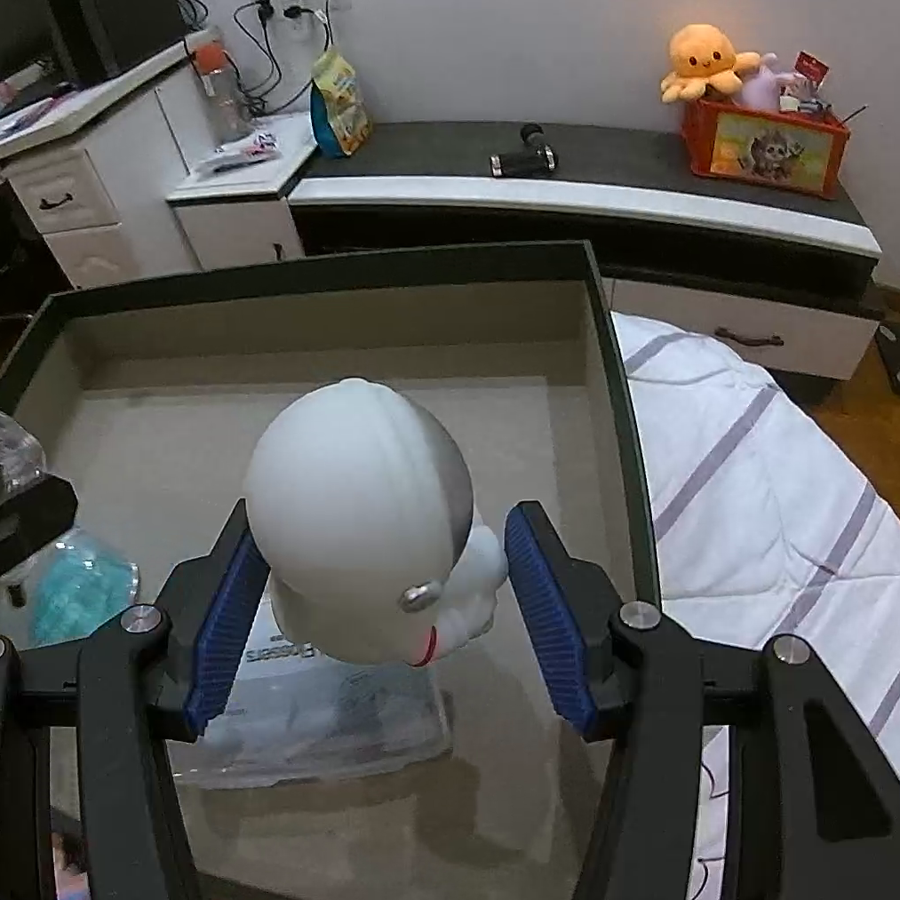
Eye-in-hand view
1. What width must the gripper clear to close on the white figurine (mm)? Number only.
40
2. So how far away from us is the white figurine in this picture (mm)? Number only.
87
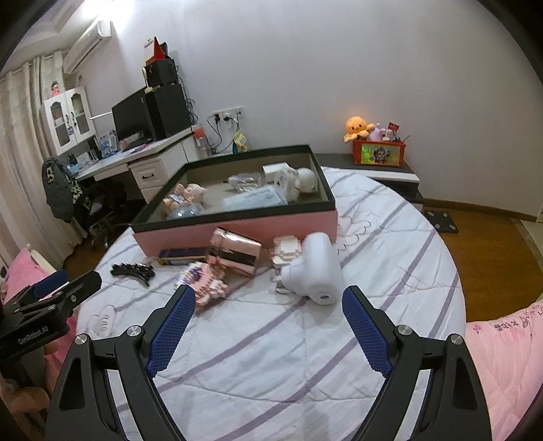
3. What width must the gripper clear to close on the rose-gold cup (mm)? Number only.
38
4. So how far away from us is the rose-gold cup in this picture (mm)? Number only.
216
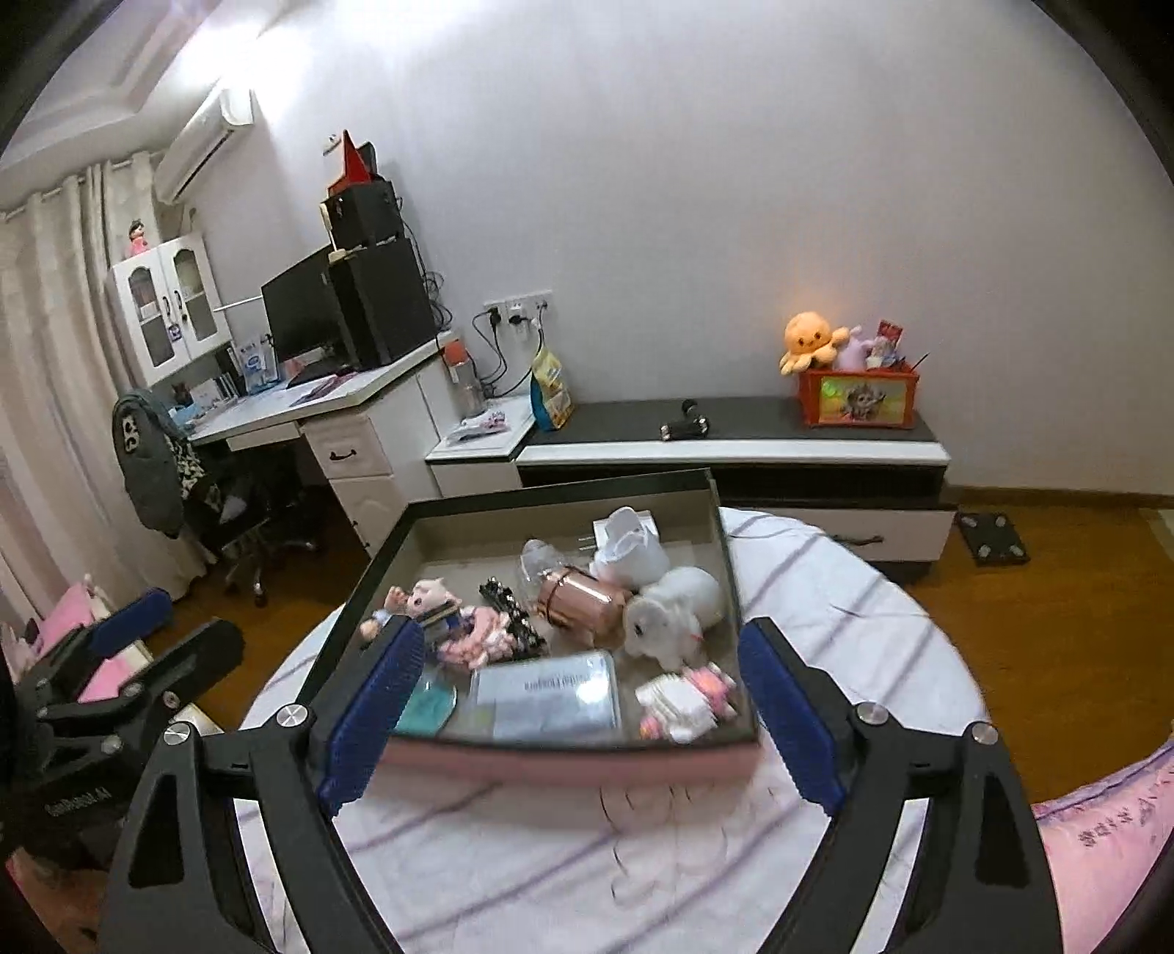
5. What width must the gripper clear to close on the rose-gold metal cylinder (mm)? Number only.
39
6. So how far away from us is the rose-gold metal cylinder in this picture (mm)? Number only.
295
